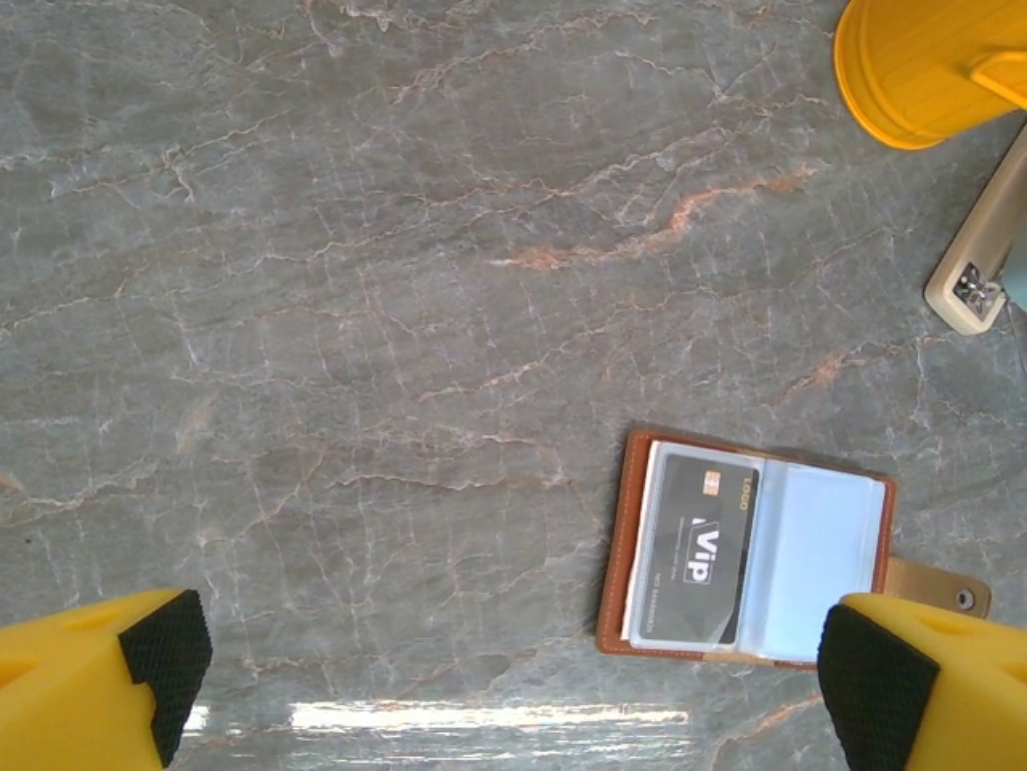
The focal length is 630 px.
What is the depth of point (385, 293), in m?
0.274
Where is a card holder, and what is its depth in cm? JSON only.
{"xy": [779, 627], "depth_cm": 30.9}
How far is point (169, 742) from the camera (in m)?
0.086
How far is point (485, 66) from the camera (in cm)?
28.5
